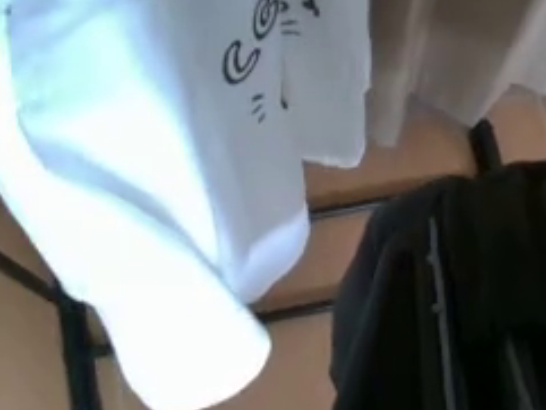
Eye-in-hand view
> Compared with the point at (x=295, y=390), is the point at (x=100, y=116) farther from the camera?
No.
> Depth to the point at (x=302, y=320), please.
~127.9 centimetres.
> How far from the camera would you say the point at (x=338, y=148) is?
~93.5 centimetres.
> In terms of distance from the camera, does the point at (x=139, y=279) exceed the point at (x=506, y=105)?
No.
> Check whether the distance from the camera to the point at (x=211, y=112) is below 100 centimetres.
Yes.
